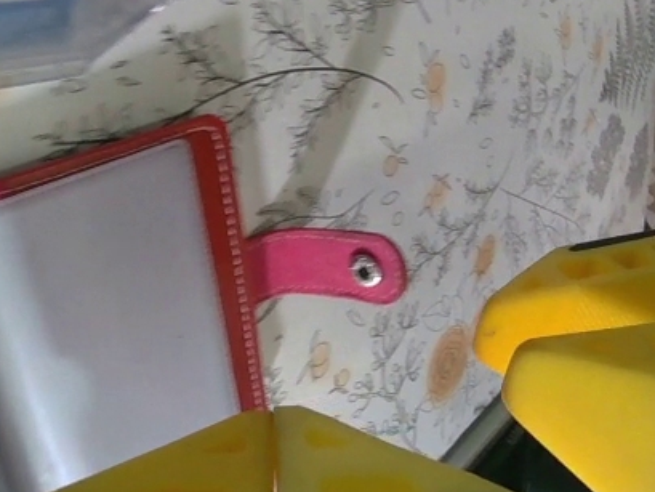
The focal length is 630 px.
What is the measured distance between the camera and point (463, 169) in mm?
283

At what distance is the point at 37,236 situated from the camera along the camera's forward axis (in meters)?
0.125

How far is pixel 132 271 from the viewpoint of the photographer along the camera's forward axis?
14.5 centimetres

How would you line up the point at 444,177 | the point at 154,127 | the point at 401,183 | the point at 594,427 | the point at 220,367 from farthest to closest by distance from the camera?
1. the point at 444,177
2. the point at 401,183
3. the point at 220,367
4. the point at 154,127
5. the point at 594,427

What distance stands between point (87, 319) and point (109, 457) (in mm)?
37

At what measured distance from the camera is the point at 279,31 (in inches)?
6.89

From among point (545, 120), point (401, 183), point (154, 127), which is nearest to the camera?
point (154, 127)

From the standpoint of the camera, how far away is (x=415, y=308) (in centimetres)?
27.5

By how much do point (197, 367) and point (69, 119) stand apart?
0.242 feet

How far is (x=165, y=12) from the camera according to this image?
144mm

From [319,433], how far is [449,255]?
0.215 m

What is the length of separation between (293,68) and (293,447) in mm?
131

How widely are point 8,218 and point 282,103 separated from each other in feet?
0.292

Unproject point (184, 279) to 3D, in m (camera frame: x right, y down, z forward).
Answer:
(-0.037, 0.009, 0.159)

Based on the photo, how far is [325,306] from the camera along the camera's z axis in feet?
0.728

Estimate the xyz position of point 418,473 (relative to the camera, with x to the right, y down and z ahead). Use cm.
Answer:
(1.0, 2.5, 7.2)

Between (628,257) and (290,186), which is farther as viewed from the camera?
(290,186)

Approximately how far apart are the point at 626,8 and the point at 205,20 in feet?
1.185

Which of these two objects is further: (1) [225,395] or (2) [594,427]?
(1) [225,395]

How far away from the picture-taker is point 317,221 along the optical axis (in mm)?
208

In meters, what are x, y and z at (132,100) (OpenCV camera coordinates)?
(-0.046, -0.034, 0.142)

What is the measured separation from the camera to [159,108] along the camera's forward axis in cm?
14.8

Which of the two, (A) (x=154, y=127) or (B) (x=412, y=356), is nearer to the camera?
(A) (x=154, y=127)
